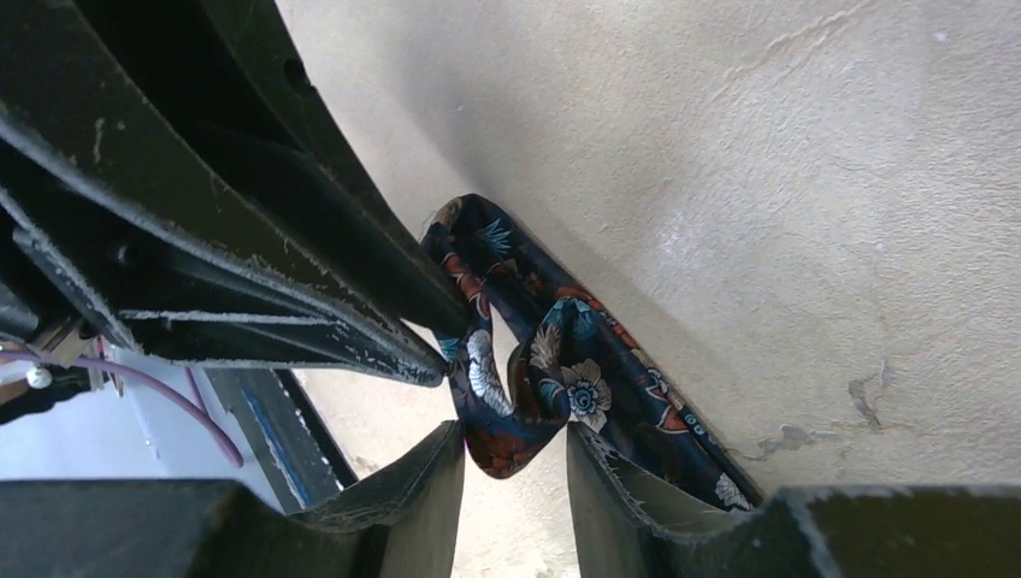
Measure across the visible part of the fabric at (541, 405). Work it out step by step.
Actual size: about 5.8 cm
Opposite edges: (477, 461), (627, 332)
Apparent size = sqrt((627 - 477)^2 + (461 - 332)^2) = 198 px
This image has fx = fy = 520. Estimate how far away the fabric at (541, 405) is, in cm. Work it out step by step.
Distance = focal length * actual size / apparent size = 520 * 5.8 / 198 = 15.2 cm
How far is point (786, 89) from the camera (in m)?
0.117
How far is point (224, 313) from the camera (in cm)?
12.5
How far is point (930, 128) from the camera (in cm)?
10.1
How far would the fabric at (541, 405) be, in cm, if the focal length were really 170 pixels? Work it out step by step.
Distance = focal length * actual size / apparent size = 170 * 5.8 / 198 = 5.0 cm
